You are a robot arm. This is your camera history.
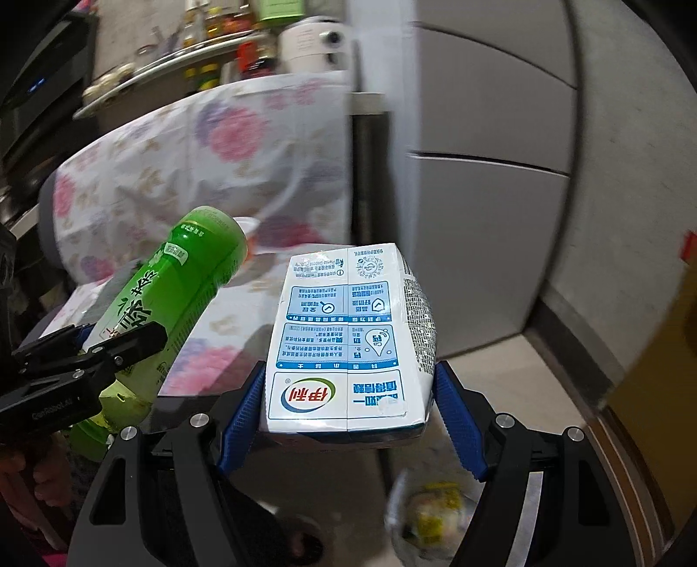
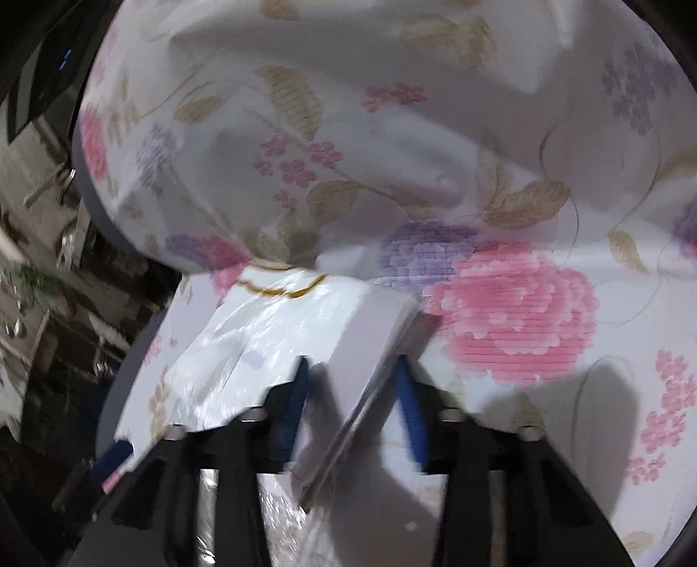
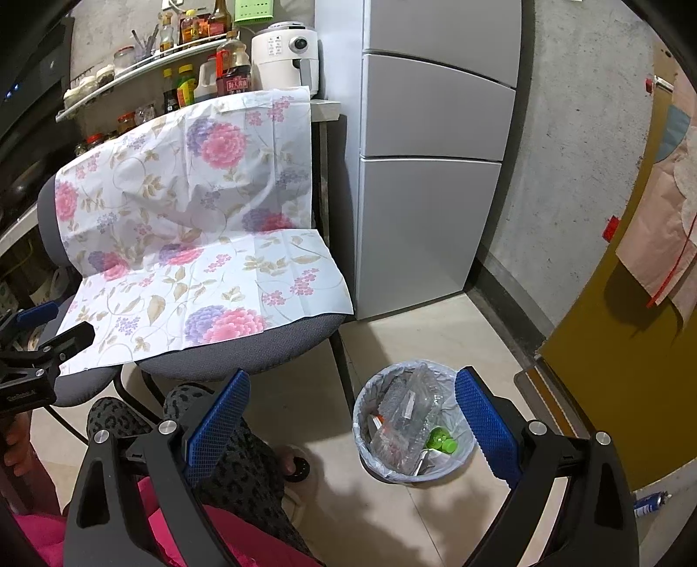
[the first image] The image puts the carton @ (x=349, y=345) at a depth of 4.5 inches.
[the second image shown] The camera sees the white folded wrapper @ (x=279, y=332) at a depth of 5.8 inches.
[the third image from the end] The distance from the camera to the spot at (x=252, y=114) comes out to 15.2 inches.
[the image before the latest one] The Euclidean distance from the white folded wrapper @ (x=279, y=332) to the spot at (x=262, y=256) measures 3.6 inches.
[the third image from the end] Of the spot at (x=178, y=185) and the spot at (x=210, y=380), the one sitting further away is the spot at (x=178, y=185).
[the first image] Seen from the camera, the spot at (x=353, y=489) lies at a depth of 20.3 inches.
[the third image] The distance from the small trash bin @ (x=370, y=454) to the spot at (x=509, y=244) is 34.6 inches.
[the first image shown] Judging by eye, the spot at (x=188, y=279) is 6.2 inches from the camera.
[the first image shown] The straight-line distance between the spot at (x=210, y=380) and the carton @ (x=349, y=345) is 7.6 inches.
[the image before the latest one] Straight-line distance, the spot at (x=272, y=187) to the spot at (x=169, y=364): 9.5 inches.
